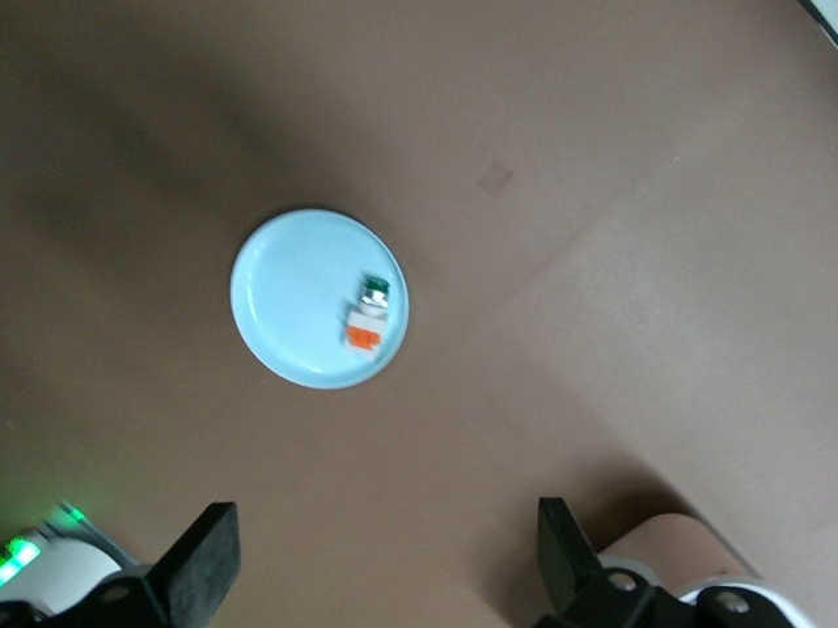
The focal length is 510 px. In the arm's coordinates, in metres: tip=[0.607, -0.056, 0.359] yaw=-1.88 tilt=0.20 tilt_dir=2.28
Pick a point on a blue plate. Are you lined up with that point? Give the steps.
Blue plate: at (304, 264)
Where the gripper would land: (451, 288)
Error right in the picture ≈ -0.150 m
Error up in the picture ≈ 0.025 m
Picture right, in the arm's axes = (cos(yaw), sin(yaw)) = (cos(-1.88), sin(-1.88)) = (-0.304, -0.953)
Picture up, in the arm's axes = (-sin(yaw), cos(yaw)) = (0.953, -0.304)
Move = error right * picture right + error up * picture up = -0.150 * (-0.304, -0.953) + 0.025 * (0.953, -0.304) = (0.069, 0.135) m
New position = tip + move = (0.607, -0.056) + (0.069, 0.135) = (0.676, 0.079) m
Length of the move = sqrt(0.069^2 + 0.135^2) = 0.152 m
Lined up (within 0.02 m)? 0.152 >= 0.02, so no
